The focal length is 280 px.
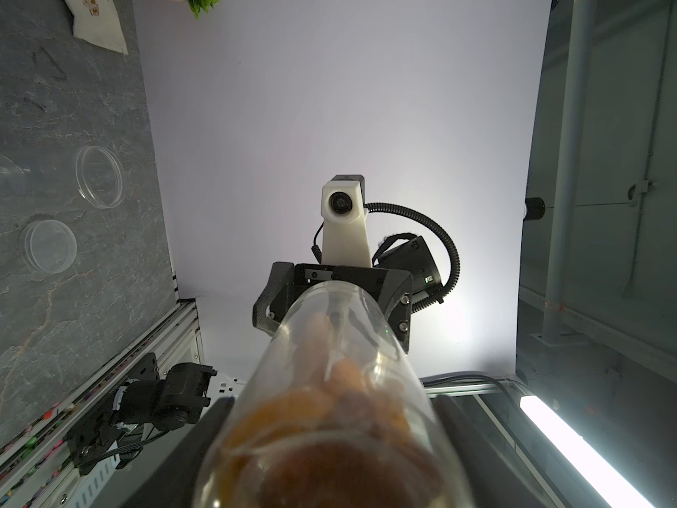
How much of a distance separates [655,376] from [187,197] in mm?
3224

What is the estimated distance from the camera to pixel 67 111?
14.92 inches

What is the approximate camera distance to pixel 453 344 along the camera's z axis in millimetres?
842

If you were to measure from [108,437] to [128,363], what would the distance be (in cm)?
10.7

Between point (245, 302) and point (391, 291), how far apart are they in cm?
63.6

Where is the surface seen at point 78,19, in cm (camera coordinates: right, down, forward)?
(-38.2, -32.2, 39.7)

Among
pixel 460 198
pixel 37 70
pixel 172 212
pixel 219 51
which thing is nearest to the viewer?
pixel 37 70

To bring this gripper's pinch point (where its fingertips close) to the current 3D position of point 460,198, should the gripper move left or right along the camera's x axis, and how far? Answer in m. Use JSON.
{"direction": "right", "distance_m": 0.322}

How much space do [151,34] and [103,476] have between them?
2.564ft

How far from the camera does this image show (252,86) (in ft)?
2.14

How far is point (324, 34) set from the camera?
25.32 inches

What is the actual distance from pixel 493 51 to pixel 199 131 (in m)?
0.72

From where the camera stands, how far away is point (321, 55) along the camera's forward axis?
0.65 m

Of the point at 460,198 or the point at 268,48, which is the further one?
the point at 460,198

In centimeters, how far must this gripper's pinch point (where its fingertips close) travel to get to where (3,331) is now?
40.6

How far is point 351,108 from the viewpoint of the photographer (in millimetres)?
686

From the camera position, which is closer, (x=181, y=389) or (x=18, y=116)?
(x=18, y=116)

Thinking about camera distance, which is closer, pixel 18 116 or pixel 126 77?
pixel 18 116

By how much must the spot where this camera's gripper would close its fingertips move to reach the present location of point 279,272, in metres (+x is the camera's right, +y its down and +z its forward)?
(-0.038, -0.037, 0.108)

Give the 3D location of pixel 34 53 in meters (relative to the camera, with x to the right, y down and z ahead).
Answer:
(-0.379, -0.233, 0.335)

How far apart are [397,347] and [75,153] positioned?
516 mm

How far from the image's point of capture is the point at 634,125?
7.327ft

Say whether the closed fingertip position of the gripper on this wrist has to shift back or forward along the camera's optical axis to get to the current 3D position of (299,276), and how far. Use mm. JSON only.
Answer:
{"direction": "forward", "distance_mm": 134}

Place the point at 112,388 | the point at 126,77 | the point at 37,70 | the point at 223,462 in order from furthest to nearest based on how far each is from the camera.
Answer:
the point at 126,77 > the point at 112,388 > the point at 37,70 > the point at 223,462

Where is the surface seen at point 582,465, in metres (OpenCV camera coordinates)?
(0.486, 0.394, 0.595)

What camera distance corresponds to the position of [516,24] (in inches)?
26.58

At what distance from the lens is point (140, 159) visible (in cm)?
54.4
